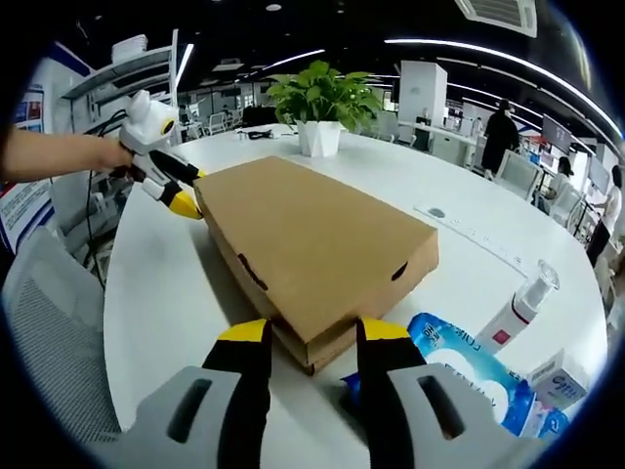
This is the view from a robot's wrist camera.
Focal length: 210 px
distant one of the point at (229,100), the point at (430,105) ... The point at (229,100).
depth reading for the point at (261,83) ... 5.57 meters.
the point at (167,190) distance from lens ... 0.21 meters.
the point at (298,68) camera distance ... 5.03 meters.
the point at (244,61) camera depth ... 4.34 meters.
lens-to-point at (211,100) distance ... 5.23 meters.
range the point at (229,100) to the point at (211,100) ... 0.65 meters.
